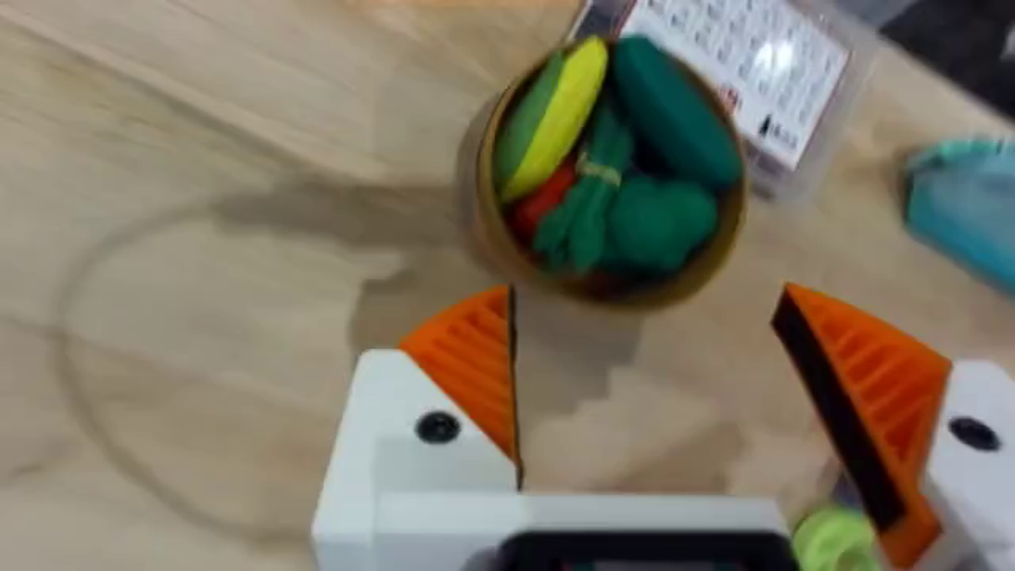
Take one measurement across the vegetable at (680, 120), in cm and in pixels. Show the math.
Actual span ≈ 9.0 cm
Endpoints: (614, 51), (737, 180)
Apparent span = √((737 - 614)² + (180 - 51)²) = 178 px
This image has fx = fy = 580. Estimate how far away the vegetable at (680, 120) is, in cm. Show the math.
Distance = focal length × actual span / apparent span = 580 × 9.0 / 178 = 29.3 cm
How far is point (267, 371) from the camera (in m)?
0.326
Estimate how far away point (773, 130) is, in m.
0.382
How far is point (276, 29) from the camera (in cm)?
32.4
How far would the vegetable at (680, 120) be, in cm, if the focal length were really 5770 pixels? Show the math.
Distance = focal length × actual span / apparent span = 5770 × 9.0 / 178 = 291.7 cm
